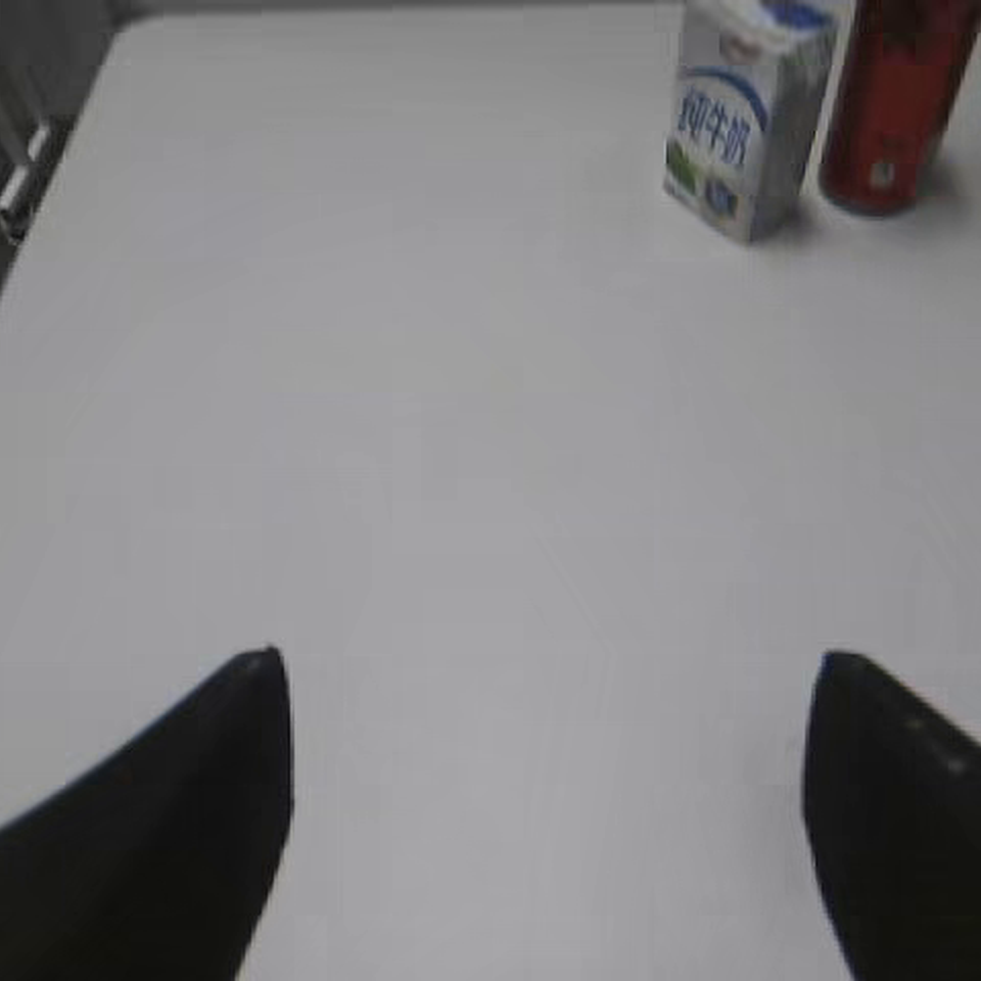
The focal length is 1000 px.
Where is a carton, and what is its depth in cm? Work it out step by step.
Position in the image: (742, 113)
Opposite edges: (674, 109), (816, 127)
Apparent span = √((816 − 674)² + (127 − 109)²) = 143 px
Actual span ≈ 6.9 cm
Depth = focal length × actual span ÷ apparent span = 1000 × 6.9 ÷ 143 = 48.3 cm
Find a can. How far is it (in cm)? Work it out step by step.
Position in the image: (896, 103)
Opposite edges: (838, 88), (949, 114)
Apparent span = √((949 − 838)² + (114 − 88)²) = 114 px
Actual span ≈ 5.3 cm
Depth = focal length × actual span ÷ apparent span = 1000 × 5.3 ÷ 114 = 46.5 cm
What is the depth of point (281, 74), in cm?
59.1
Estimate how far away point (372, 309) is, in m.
0.478
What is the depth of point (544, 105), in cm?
57.1
